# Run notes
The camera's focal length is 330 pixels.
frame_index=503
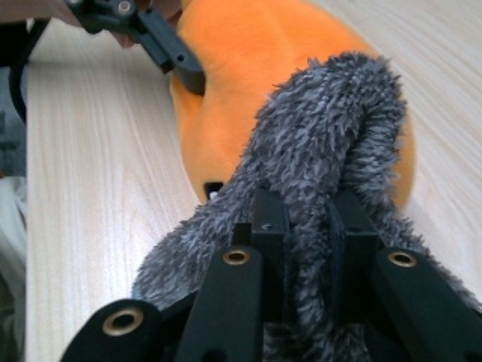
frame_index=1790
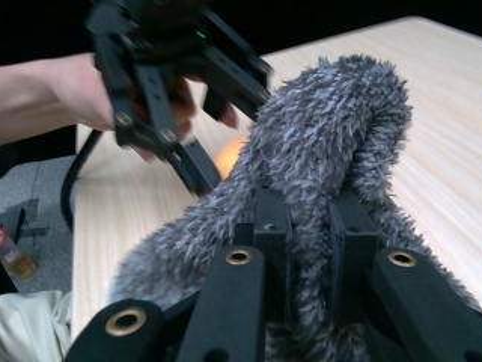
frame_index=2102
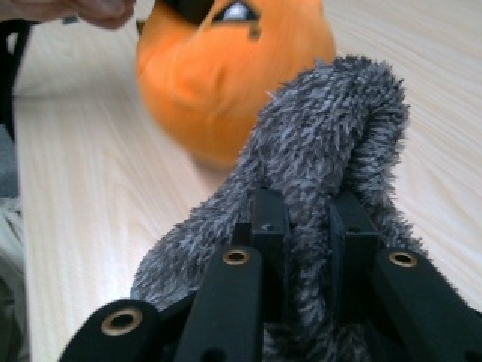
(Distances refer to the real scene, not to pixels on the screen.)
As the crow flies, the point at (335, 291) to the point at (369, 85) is 5.5cm.
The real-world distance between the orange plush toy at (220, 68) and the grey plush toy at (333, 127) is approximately 9.3cm.
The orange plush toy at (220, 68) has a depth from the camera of 16.1cm.
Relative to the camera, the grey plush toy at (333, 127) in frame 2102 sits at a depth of 8.5cm.
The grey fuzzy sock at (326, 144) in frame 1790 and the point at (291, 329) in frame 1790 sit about 4.7cm from each other.
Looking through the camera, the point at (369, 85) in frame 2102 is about 8.7cm away.
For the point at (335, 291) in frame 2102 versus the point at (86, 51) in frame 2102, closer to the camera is the point at (335, 291) in frame 2102.
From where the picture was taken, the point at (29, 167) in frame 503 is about 25.3cm away.
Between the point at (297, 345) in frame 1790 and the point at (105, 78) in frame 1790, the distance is 16.5cm.
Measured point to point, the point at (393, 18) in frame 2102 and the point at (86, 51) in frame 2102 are 37.1cm apart.
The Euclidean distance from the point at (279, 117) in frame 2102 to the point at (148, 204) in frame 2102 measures 16.4cm.
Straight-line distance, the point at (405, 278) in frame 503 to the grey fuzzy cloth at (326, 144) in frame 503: 3.8cm.
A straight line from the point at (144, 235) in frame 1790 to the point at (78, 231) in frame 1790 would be 6.3cm long.
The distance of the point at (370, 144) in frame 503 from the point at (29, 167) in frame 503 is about 25.2cm.
